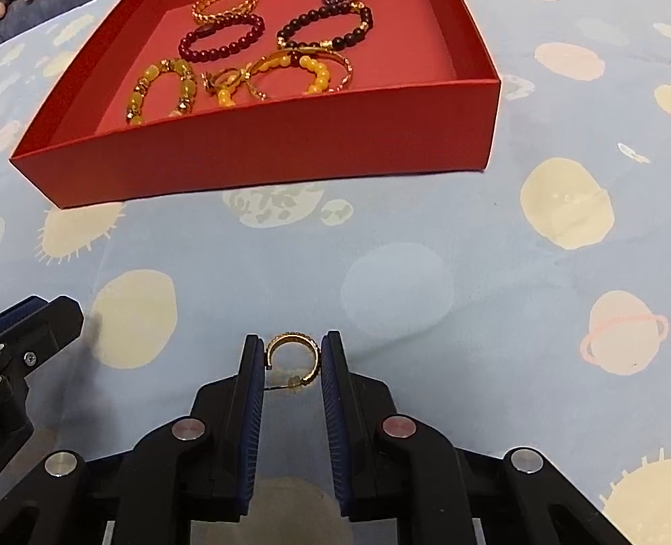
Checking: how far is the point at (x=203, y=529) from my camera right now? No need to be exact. 5 in
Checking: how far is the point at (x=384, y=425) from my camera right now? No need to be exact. 3 in
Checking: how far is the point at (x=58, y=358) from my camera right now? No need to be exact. 7 in
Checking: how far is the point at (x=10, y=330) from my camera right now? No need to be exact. 5 in
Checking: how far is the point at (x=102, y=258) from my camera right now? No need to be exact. 7 in
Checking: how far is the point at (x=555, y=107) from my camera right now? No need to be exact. 8 in
